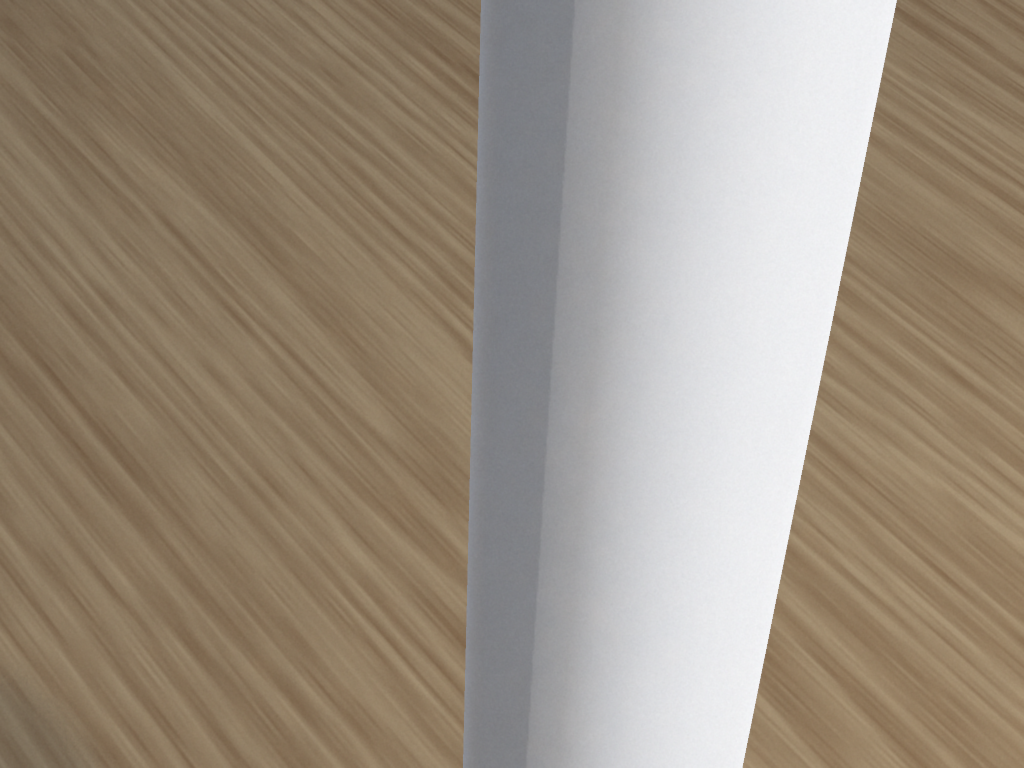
Which is nearest the camera out of the spot at pixel x=648, y=306 and the spot at pixel x=454, y=566?
The closer one is the spot at pixel x=648, y=306.
I'd like the distance from the camera to the spot at pixel x=88, y=402.
Depth: 33.4 inches.
How far from the camera would you say the spot at pixel x=677, y=742 is?
10.5 inches, roughly.
